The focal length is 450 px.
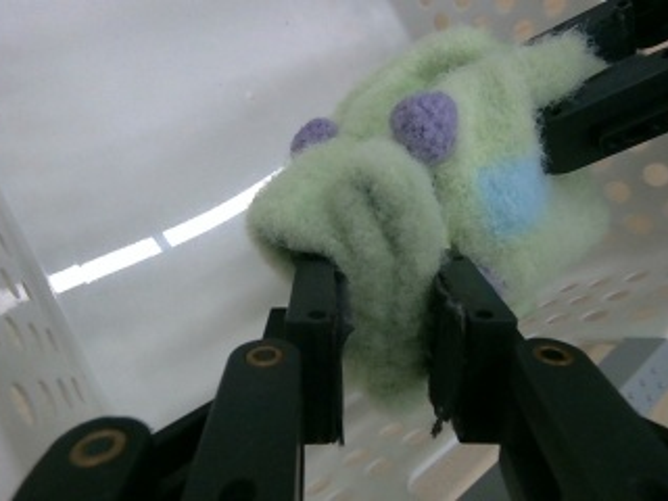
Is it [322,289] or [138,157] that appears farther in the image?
[138,157]

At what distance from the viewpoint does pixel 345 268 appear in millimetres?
93

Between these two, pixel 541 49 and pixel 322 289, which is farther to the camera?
pixel 541 49

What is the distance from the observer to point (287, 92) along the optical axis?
196 mm

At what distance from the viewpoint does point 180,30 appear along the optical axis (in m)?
0.186

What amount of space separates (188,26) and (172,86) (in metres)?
0.030

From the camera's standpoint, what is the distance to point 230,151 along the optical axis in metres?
0.181

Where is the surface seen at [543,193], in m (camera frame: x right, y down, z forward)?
(0.050, -0.014, 0.105)

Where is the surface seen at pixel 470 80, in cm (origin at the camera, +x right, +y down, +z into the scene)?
(3.5, -4.4, 11.6)

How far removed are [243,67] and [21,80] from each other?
3.13 inches

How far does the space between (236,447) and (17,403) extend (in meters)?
0.052

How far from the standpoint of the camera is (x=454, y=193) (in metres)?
0.097

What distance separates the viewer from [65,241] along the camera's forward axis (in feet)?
0.499

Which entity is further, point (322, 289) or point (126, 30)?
point (126, 30)

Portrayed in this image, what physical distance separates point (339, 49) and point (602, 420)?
199 millimetres

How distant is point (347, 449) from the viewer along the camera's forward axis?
160 mm

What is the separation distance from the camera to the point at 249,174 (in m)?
0.181

